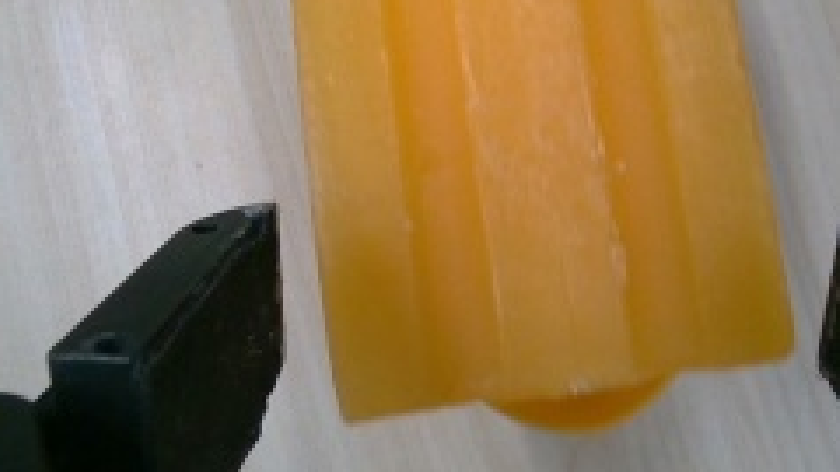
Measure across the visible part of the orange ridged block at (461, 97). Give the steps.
Physical size ≈ 6.8 cm
Edge pixels: (307, 113), (742, 69)
Apparent size = sqrt((742 - 307)^2 + (113 - 69)^2) = 437 px
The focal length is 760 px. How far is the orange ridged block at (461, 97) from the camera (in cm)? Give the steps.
Distance = focal length * physical size / apparent size = 760 * 6.8 / 437 = 11.8 cm
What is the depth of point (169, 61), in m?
0.207
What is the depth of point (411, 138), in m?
0.117
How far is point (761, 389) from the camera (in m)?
0.195
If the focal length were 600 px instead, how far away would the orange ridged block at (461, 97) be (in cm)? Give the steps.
Distance = focal length * physical size / apparent size = 600 * 6.8 / 437 = 9.3 cm
